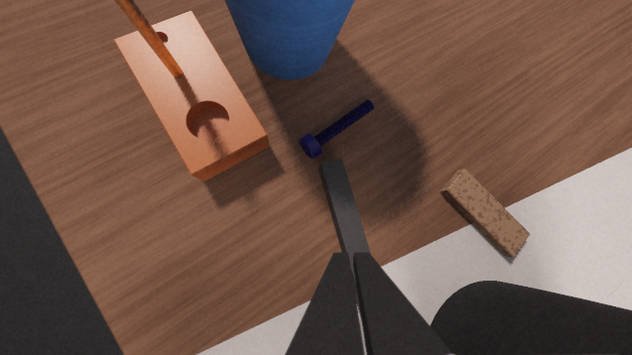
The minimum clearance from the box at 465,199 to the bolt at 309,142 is 2.9 inches.
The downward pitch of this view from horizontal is 79°.
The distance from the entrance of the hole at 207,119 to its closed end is 0.4 inches.
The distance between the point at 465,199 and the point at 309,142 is 4.4 inches.
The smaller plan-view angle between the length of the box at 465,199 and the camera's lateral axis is 45°.
